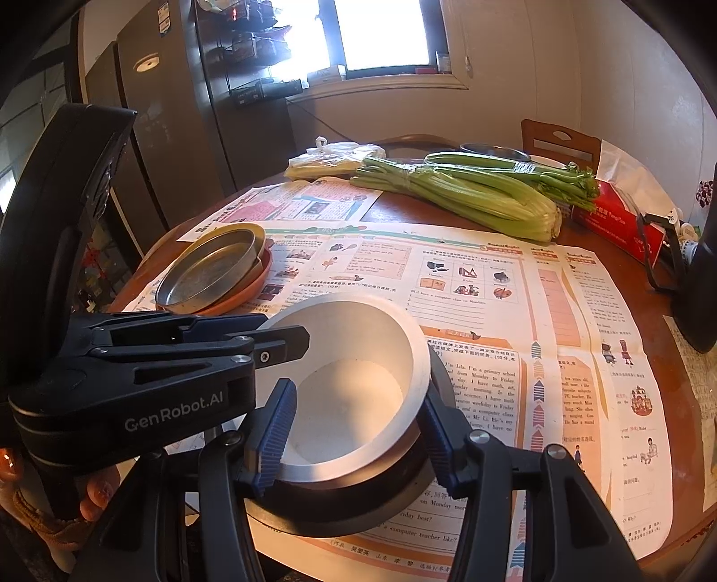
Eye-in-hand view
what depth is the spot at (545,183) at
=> Looks like 0.31 metres.
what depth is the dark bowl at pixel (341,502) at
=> Looks like 0.10 metres.
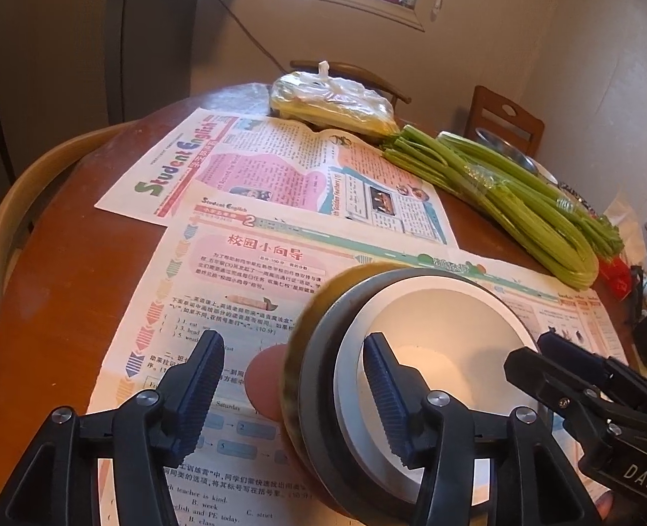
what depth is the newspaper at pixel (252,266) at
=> Looks like 0.23 metres.
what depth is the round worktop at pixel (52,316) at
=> Looks like 0.15 metres.
